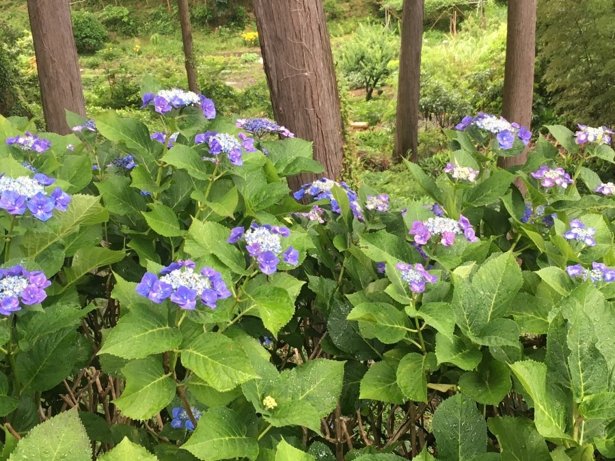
So how far away from us is the blue flower floret at 184,285 in this picture?
(a) 8 ft
(b) 2 ft
(c) 1 ft
(d) 4 ft
(d)

